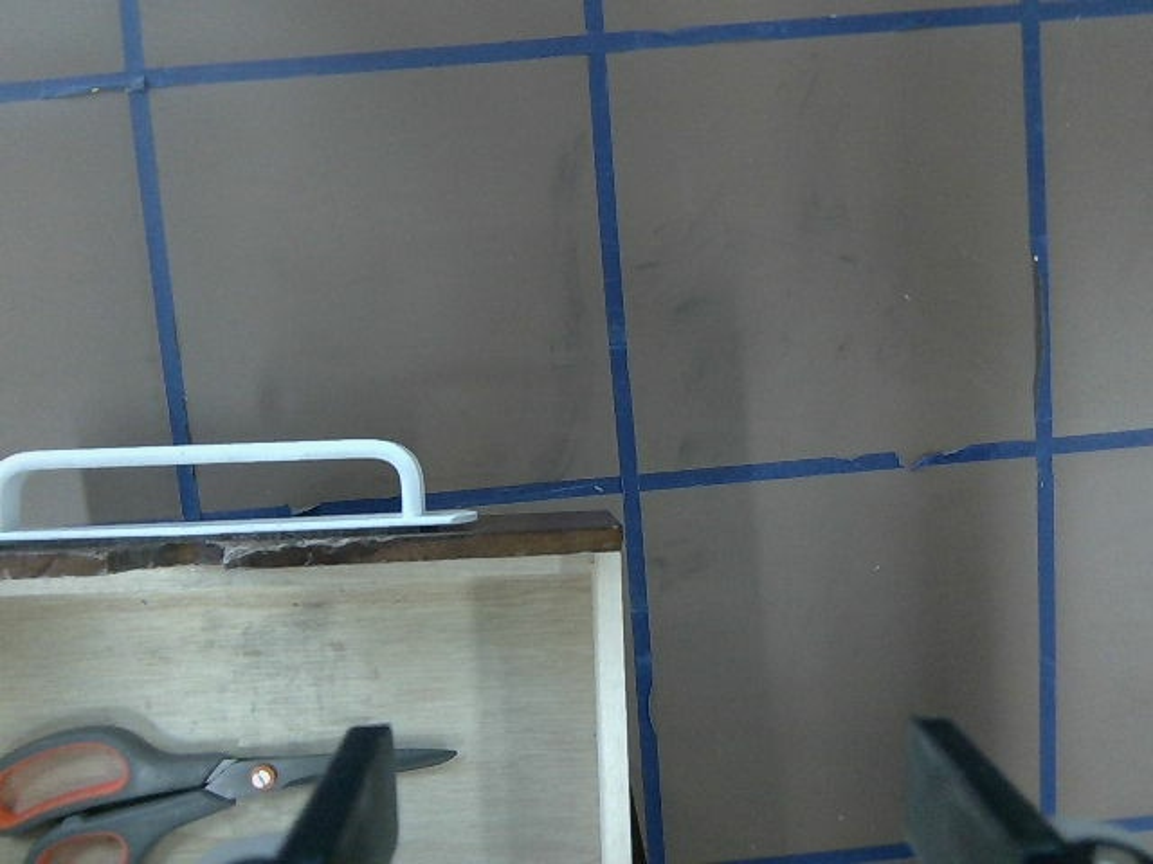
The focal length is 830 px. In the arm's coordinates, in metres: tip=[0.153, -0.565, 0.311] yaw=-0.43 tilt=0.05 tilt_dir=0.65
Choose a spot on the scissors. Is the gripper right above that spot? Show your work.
Scissors: at (74, 774)
Going straight down, the gripper lands at: (605, 571)
Offset right in the image: about -0.230 m
Offset up in the image: about -0.098 m
Image right, in the arm's axes = (cos(yaw), sin(yaw)) = (cos(-0.43), sin(-0.43)) = (0.909, -0.417)
Image up, in the arm's axes = (-sin(yaw), cos(yaw)) = (0.417, 0.909)
Move = offset right * image right + offset up * image up = -0.230 * (0.909, -0.417) + (-0.098) * (0.417, 0.909) = (-0.250, 0.007) m
Goal = tip + move = (0.153, -0.565) + (-0.250, 0.007) = (-0.097, -0.558) m
Distance to move = sqrt((-0.250)^2 + 0.007^2) = 0.250 m
Lined up (within 0.02 m)? 0.250 >= 0.02, so no
